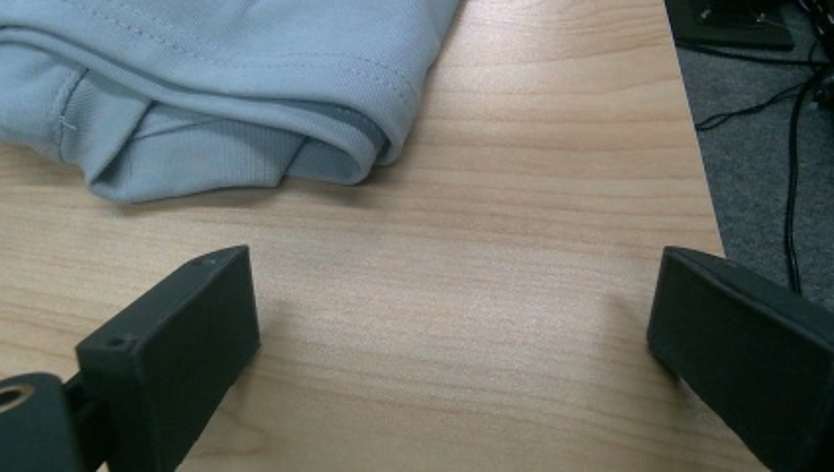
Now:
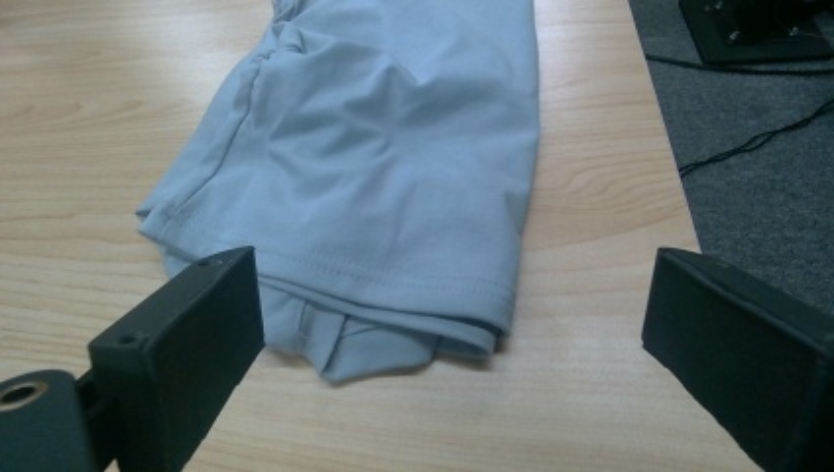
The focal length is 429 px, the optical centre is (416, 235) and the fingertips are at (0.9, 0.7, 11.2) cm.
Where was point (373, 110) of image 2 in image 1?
out of view
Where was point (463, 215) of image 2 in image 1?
out of view
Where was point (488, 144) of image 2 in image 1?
out of view
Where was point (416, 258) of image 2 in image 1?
[272, 36]
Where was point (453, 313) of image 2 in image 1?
[311, 95]
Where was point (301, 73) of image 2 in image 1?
out of view
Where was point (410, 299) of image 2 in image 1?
[248, 79]
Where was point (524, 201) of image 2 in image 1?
[452, 1]
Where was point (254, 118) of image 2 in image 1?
out of view
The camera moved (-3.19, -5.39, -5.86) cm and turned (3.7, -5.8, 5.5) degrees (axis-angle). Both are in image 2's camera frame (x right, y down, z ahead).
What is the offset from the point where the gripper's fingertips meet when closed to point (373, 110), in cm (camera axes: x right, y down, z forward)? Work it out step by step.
Same point in image 1: out of view, so can't triangulate
Estimated depth ≈ 22.1 cm
Right of the camera = (x − centre x) × depth / focal length = (373 − 416) × 22.1 / 429 = -2.2 cm
Down from the camera = (y − centre y) × depth / focal length = (110 − 235) × 22.1 / 429 = -6.4 cm
Offset = (right, down, depth) − fingertips = (-2.2, -6.4, 22.1) − (0.9, 0.7, 11.2) = (-3.1, -7.1, 10.9) cm
Is that point where the fingertips would close? no
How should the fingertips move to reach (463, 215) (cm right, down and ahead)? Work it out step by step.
Same point in image 1: out of view, so can't triangulate
Estimated depth ≈ 19.1 cm
Right of the camera = (x − centre x) × depth / focal length = (463 − 416) × 19.1 / 429 = 2.1 cm
Down from the camera = (y − centre y) × depth / focal length = (215 − 235) × 19.1 / 429 = -0.9 cm
Offset = (right, down, depth) − fingertips = (2.1, -0.9, 19.1) − (0.9, 0.7, 11.2) = (1.2, -1.6, 7.9) cm
Is that point where the fingertips would close? no
